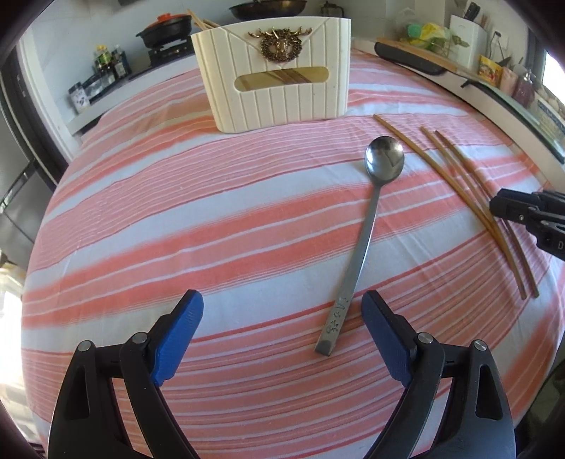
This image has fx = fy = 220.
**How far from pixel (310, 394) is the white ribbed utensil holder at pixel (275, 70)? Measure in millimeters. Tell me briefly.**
Around 253 mm, point to point.

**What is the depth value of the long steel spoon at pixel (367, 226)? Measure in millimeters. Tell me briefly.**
Around 140 mm.

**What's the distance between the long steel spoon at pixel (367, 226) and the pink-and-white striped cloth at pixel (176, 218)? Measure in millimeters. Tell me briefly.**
Approximately 142 mm.

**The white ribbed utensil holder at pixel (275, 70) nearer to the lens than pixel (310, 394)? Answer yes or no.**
no

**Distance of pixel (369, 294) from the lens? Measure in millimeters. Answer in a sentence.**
That's 102 mm.

